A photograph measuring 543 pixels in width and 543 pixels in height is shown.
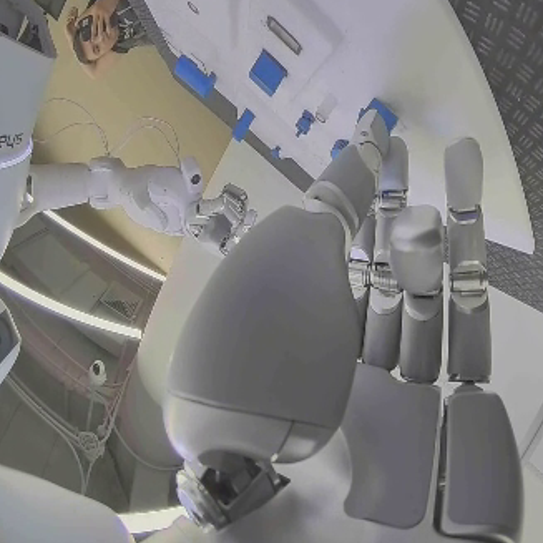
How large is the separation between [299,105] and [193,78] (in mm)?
193

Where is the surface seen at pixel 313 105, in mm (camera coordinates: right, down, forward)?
(30, -107, 160)

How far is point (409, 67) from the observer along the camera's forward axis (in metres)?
0.066

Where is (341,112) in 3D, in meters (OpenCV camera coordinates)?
(0.048, -0.092, 0.141)

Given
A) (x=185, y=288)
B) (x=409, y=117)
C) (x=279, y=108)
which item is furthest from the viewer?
(x=185, y=288)

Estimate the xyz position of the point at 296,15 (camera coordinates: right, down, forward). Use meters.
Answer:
(0.007, -0.098, 0.080)

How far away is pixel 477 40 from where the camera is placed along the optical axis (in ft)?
0.124

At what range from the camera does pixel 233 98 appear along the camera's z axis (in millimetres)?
315

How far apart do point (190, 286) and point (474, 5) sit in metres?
1.580

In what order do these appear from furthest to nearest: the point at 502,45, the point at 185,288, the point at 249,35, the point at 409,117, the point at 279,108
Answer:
1. the point at 185,288
2. the point at 279,108
3. the point at 249,35
4. the point at 409,117
5. the point at 502,45

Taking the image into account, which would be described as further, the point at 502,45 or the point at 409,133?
the point at 409,133

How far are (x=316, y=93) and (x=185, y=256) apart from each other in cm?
144.4

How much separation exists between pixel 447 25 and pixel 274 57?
0.371 ft

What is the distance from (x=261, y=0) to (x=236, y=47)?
0.077 m

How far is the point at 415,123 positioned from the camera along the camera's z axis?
9.4 cm

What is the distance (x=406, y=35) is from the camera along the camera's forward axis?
54mm

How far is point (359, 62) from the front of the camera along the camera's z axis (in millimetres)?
84

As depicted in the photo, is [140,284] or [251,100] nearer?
[251,100]

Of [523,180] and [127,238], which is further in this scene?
[127,238]

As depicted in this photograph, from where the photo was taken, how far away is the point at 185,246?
1.426 meters

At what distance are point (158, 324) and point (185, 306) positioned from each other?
0.296 m

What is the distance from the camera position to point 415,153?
0.119 meters

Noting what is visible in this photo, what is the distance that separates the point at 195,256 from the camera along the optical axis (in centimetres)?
142.8
